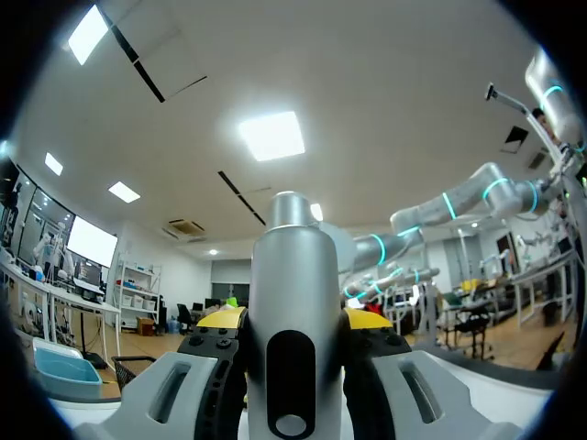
The camera sees the point at column 154, row 171 at a depth of 2.18 m.
Ranking the point at column 400, row 302 and the point at column 211, row 77 by depth, the farther comes out as the point at column 400, row 302.
The nearer to the camera, of the point at column 215, row 197 and the point at column 248, row 137, is the point at column 248, row 137.
The depth of the point at column 241, row 248 is 5.01 m.
The point at column 365, row 91 is at a depth of 1.43 m.
